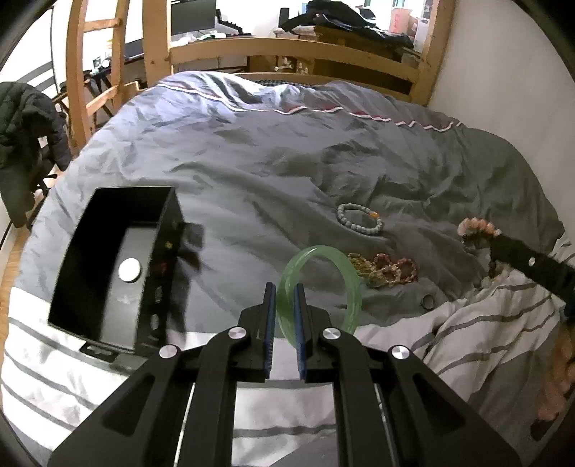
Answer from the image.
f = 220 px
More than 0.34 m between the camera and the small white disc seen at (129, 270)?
No.
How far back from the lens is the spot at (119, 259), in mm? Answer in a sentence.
The estimated depth of the spot at (119, 259) from the camera is 222 mm.
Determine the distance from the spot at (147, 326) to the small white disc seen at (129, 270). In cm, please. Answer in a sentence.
The distance from the spot at (147, 326) to the small white disc seen at (129, 270) is 9.9 cm.
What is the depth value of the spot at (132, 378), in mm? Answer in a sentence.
The spot at (132, 378) sits 49 mm from the camera.
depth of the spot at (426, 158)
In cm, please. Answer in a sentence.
From where the picture was taken, the spot at (426, 158) is about 38.7 cm away.
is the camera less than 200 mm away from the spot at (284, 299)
Yes.
